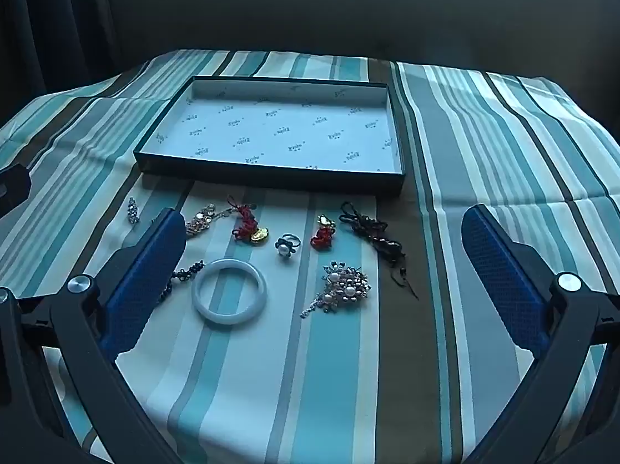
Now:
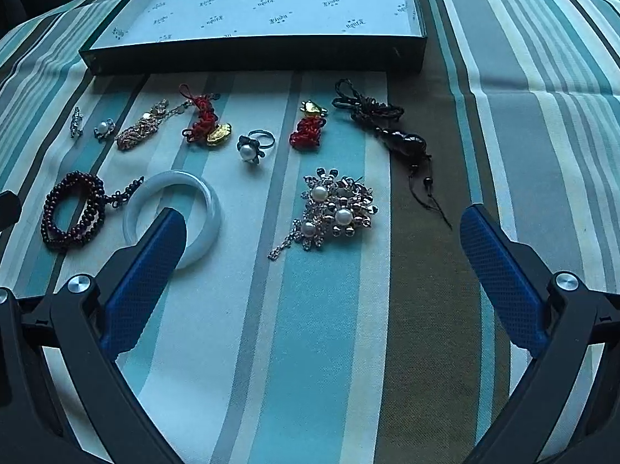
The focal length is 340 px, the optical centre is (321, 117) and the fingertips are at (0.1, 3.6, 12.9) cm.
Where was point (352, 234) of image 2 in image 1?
[355, 301]
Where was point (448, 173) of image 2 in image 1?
[416, 266]
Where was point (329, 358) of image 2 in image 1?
[342, 379]
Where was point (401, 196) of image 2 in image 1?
[385, 279]
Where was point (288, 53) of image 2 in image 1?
[305, 180]
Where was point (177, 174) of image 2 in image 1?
[231, 261]
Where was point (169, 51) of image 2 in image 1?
[215, 168]
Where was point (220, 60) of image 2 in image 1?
[254, 179]
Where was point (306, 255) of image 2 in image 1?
[325, 315]
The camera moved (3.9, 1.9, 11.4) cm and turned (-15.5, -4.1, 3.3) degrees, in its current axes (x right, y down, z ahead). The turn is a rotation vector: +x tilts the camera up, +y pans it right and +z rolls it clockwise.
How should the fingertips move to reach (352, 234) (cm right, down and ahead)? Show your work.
Match in image 1: (355, 301)
Lens distortion: too large to triangulate
Depth ≈ 17.8 cm
Right of the camera ≈ 1.7 cm
Down from the camera ≈ 6.4 cm
From the fingertips = (right, down, depth) - fingertips = (1.7, 6.4, 17.8) - (0.1, 3.6, 12.9) = (1.6, 2.8, 4.9) cm
Between the fingers? no
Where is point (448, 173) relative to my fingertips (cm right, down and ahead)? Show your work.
Match in image 1: (416, 266)
Lens distortion: too large to triangulate
Depth ≈ 20.3 cm
Right of the camera ≈ 8.1 cm
Down from the camera ≈ 3.6 cm
From the fingertips = (right, down, depth) - fingertips = (8.1, 3.6, 20.3) - (0.1, 3.6, 12.9) = (8.0, 0.0, 7.4) cm
Between the fingers? no
